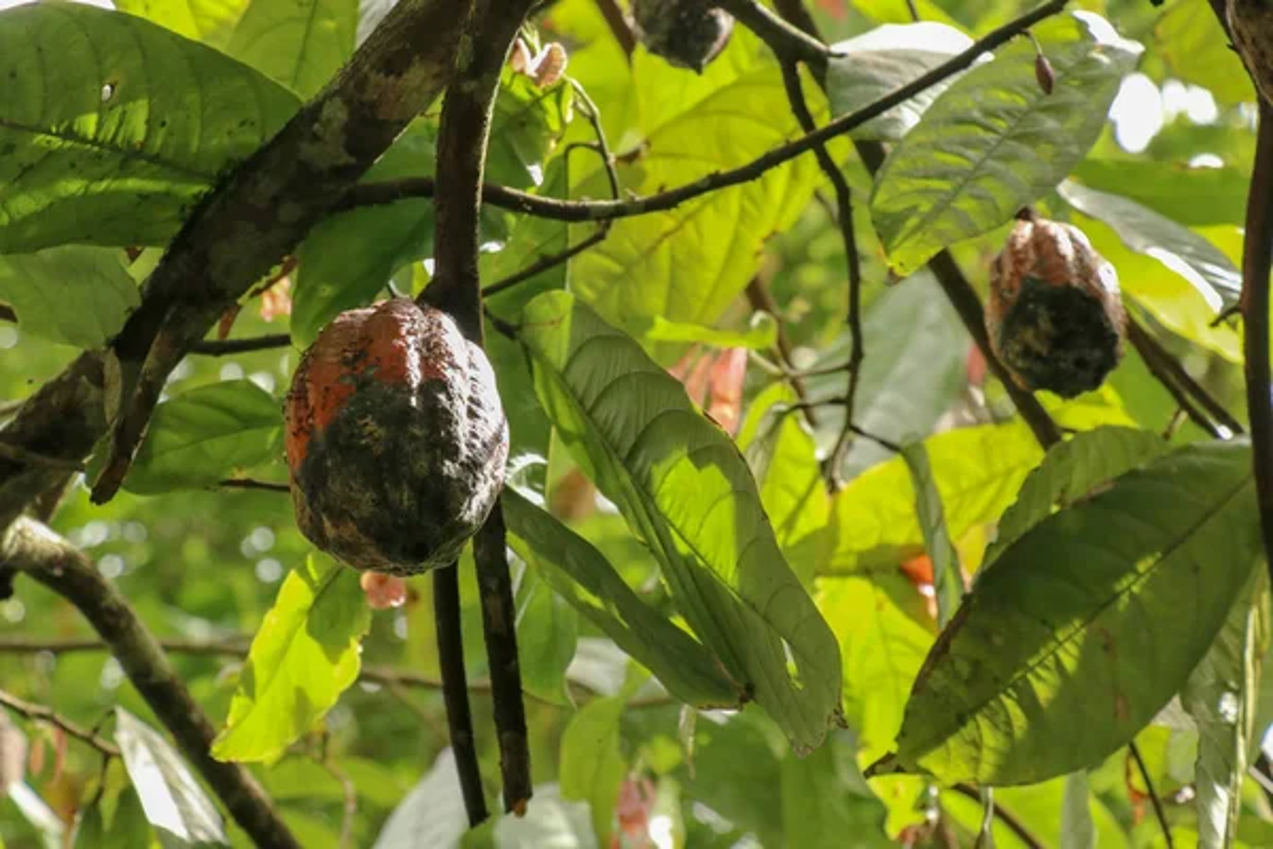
Width-wise, the diseased cacao pod at (393, 438) comes in at 0.10 meters.
The picture puts the large green leaf at (688, 510) at a depth of 1.26 meters.
Comparing the diseased cacao pod at (393, 438) with the thin twig at (847, 257), the nearer to the camera is the diseased cacao pod.
